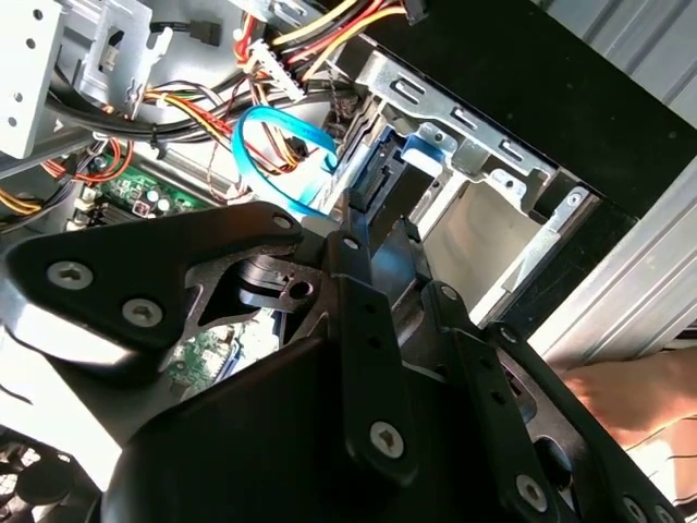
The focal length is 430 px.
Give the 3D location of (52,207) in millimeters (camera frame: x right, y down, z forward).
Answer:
(-217, -38, 314)

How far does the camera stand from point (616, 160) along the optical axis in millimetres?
154

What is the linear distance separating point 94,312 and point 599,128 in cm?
16.2

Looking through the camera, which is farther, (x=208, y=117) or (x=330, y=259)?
(x=208, y=117)

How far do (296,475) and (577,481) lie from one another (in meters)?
0.063

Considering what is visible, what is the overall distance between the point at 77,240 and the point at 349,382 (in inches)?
2.16

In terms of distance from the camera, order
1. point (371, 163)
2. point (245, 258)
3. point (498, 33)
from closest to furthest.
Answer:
point (245, 258)
point (498, 33)
point (371, 163)

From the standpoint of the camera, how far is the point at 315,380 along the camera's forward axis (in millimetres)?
79

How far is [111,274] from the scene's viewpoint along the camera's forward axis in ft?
0.244

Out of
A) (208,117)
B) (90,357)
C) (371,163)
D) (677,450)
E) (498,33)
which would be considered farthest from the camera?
(677,450)

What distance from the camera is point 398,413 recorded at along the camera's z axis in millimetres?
71

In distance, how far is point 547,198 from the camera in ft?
0.546

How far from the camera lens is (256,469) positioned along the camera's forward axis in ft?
0.197

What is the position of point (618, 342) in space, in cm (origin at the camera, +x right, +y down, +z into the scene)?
(25.8, 7.9, 40.7)

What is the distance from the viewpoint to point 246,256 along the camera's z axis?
103mm

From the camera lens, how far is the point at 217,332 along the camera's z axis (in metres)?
0.375

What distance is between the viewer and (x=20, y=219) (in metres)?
0.307

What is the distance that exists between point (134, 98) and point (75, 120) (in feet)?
0.131

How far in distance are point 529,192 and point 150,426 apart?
0.519 ft

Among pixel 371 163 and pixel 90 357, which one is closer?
pixel 90 357

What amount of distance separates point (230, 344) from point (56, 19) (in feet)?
0.927

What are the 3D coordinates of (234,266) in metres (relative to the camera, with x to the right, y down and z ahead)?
(-0.028, 0.002, 0.109)
